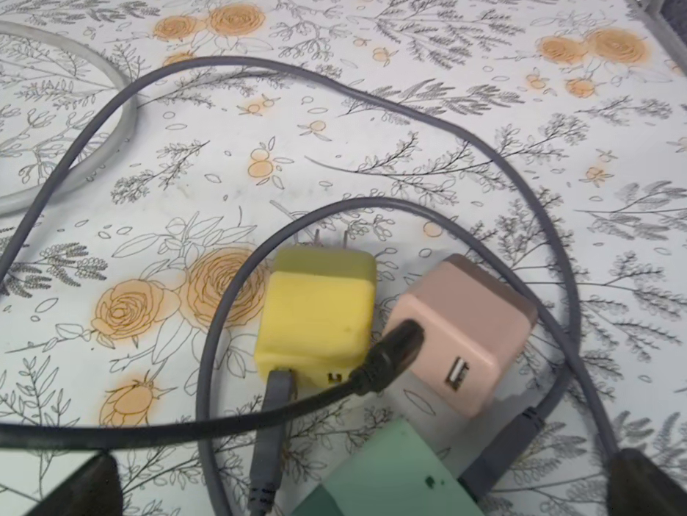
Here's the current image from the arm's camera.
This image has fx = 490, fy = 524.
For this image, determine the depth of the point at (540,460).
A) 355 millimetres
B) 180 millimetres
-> B)
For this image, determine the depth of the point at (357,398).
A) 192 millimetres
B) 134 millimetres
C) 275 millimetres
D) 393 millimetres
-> A)
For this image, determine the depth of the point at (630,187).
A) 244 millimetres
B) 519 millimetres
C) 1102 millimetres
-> A)
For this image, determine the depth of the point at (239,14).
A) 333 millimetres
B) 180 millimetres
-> A)
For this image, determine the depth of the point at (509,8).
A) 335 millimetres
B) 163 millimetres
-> A)
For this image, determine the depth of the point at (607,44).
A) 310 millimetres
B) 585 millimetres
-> A)
